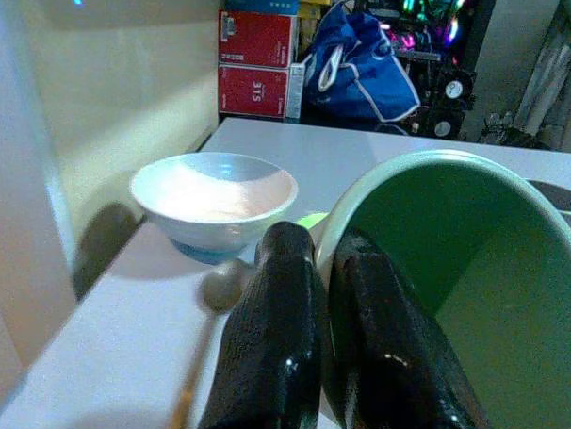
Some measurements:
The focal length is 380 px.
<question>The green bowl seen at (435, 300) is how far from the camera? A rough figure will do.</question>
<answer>Roughly 6 in</answer>
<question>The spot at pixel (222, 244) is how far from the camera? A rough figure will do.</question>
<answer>Roughly 13 in</answer>
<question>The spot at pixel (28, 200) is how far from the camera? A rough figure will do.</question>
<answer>Roughly 11 in</answer>
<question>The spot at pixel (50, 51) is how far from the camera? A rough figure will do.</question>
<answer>Roughly 11 in</answer>
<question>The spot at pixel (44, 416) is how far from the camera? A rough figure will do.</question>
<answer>Roughly 8 in</answer>
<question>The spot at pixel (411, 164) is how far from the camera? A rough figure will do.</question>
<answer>Roughly 4 in</answer>
